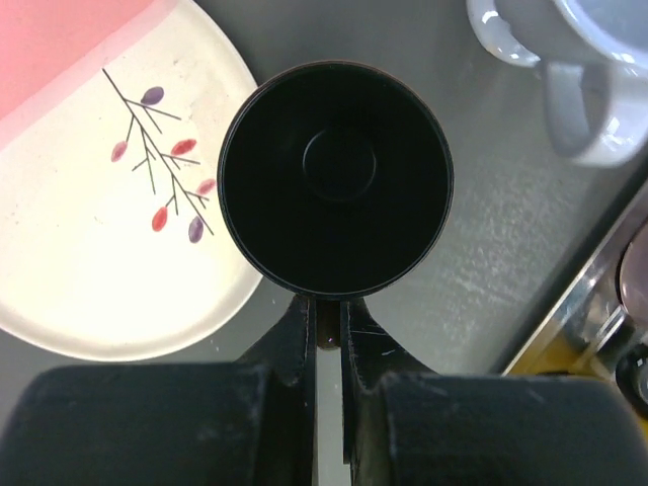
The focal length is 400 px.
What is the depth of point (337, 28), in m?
0.18
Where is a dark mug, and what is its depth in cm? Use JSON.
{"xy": [334, 182], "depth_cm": 16.2}
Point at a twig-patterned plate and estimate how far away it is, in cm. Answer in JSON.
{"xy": [91, 243], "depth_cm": 21.4}
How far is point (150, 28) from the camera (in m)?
0.18
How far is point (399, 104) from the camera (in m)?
0.11
